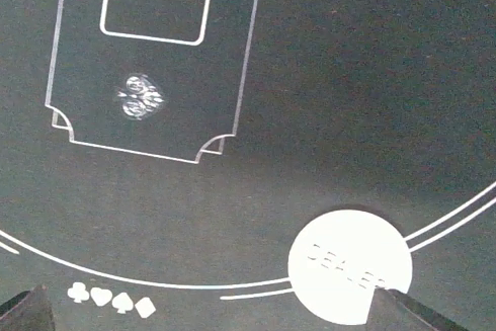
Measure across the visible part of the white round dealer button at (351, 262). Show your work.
Physical size: about 4.9 cm
Opposite edges: (299, 300), (395, 230)
Size in pixels = sqrt((395 - 299)^2 + (300 - 230)^2) = 119 px
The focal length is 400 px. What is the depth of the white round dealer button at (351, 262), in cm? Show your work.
Distance from the camera = focal length * physical size / size in pixels = 400 * 4.9 / 119 = 16.5 cm
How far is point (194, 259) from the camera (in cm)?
17.3
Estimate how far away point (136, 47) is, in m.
0.172
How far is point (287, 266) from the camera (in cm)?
16.7
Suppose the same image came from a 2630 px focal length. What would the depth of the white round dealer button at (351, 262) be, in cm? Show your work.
Distance from the camera = focal length * physical size / size in pixels = 2630 * 4.9 / 119 = 108.3 cm
